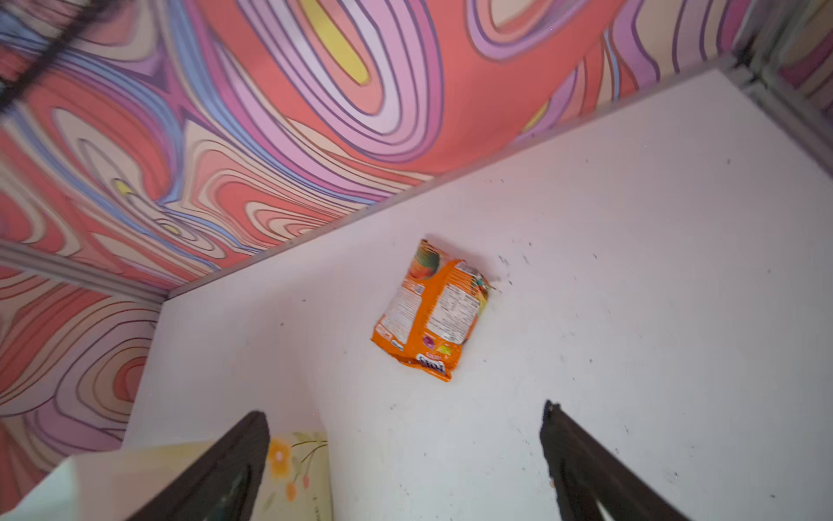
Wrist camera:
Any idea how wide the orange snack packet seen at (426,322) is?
~11.0 centimetres
